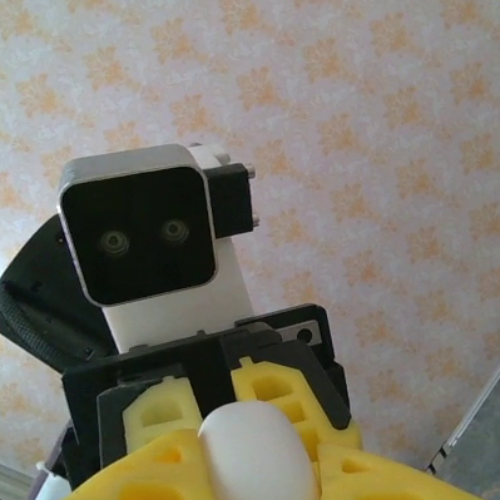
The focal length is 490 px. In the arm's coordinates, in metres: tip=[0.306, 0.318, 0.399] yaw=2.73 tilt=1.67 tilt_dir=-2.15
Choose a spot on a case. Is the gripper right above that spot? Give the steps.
Case: pixel (261, 485)
Spot straight below the gripper: (278, 463)
Offset right in the image ≈ 0.007 m (measured parallel to the ground, though from here the point appears left of the landing spot)
Offset up in the image ≈ -0.020 m
Image right, in the arm's axes = (cos(yaw), sin(yaw)) = (cos(2.73), sin(2.73)) = (-0.916, 0.400)
Image up, in the arm's axes = (-sin(yaw), cos(yaw)) = (-0.400, -0.916)
Move = offset right × image right + offset up × image up = 0.007 × (-0.916, 0.400) + (-0.020) × (-0.400, -0.916) = (0.002, 0.021) m
Goal = tip + move = (0.306, 0.318) + (0.002, 0.021) = (0.308, 0.339) m
Distance to move = √(0.002² + 0.021²) = 0.021 m
Lined up (within 0.02 m)? 0.021 ≥ 0.02, so no
